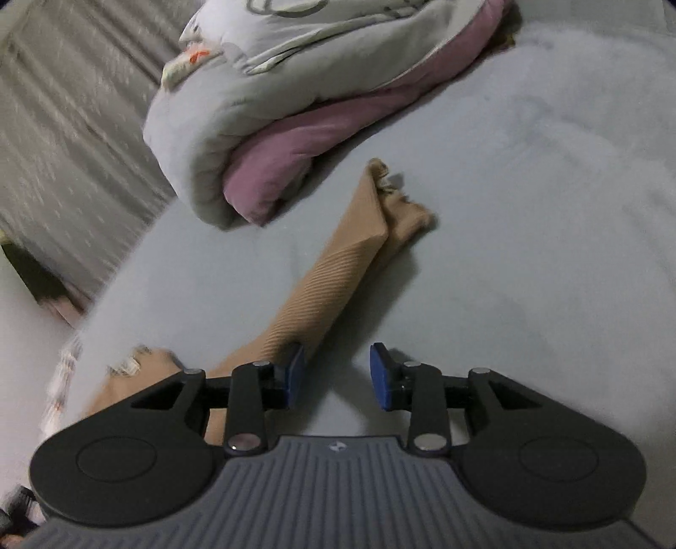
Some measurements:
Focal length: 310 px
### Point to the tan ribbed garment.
338,262

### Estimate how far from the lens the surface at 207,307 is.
0.343 metres.

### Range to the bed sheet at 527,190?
0.166 metres.

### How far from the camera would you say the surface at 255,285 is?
0.302 metres.

